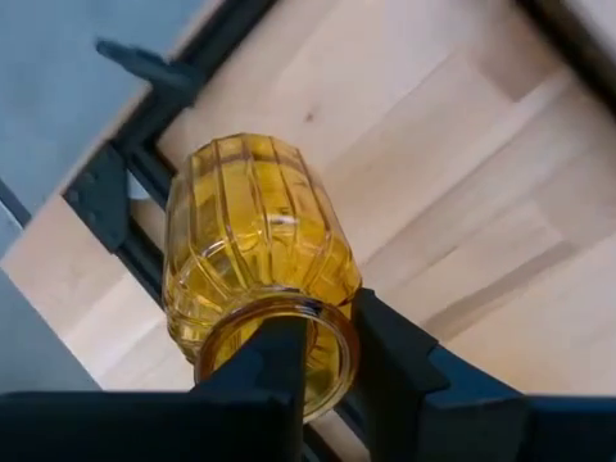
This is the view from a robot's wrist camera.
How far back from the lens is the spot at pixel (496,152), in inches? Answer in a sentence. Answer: The depth of the spot at pixel (496,152) is 10.0 in.
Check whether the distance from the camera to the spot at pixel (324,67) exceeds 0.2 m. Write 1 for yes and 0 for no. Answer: 1
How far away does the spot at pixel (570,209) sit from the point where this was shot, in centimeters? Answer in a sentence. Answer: The estimated depth of the spot at pixel (570,209) from the camera is 25.0 cm.
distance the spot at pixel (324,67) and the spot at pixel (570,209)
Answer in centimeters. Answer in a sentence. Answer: The real-world distance between the spot at pixel (324,67) and the spot at pixel (570,209) is approximately 17.1 cm.
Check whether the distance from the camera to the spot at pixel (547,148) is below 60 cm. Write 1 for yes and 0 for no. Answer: 1
